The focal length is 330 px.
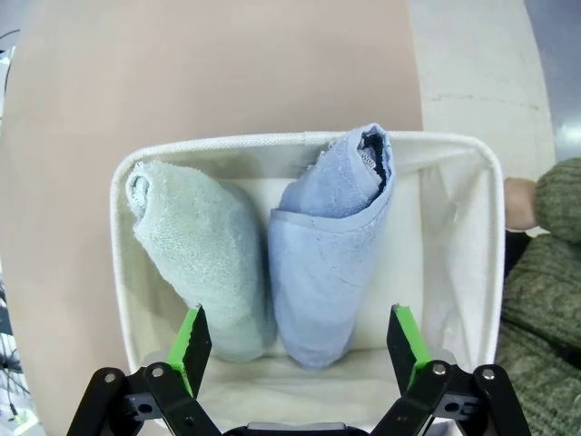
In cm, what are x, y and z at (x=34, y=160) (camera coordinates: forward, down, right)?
(35.4, -9.1, -35.8)

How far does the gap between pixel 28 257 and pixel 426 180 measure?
0.520 m

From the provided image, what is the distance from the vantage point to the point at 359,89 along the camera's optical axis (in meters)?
0.339

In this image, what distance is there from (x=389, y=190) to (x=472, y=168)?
115 mm

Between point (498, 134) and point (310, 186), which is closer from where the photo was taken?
point (310, 186)

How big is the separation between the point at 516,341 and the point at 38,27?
2.649ft

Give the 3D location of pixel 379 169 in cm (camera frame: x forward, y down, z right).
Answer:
(16.2, -2.9, 4.5)

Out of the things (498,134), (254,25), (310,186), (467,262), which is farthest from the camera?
(498,134)

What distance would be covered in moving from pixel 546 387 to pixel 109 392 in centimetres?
38.1

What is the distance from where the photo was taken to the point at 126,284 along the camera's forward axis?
0.215 m

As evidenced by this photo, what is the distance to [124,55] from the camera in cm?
34.3

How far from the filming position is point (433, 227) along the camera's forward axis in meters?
0.305

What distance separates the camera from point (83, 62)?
345 millimetres

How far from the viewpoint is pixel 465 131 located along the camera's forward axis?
1194 millimetres

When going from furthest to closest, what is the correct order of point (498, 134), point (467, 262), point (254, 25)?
1. point (498, 134)
2. point (254, 25)
3. point (467, 262)

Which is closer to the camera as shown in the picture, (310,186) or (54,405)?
(310,186)

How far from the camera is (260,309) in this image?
28.5 centimetres

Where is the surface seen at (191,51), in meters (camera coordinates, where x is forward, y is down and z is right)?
(0.341, -0.206, -0.118)

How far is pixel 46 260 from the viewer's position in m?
0.360

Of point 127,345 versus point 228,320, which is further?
point 228,320

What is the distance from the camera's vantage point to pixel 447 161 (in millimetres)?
250

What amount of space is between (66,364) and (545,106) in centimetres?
192.0

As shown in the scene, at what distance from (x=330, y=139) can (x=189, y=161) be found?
110 mm
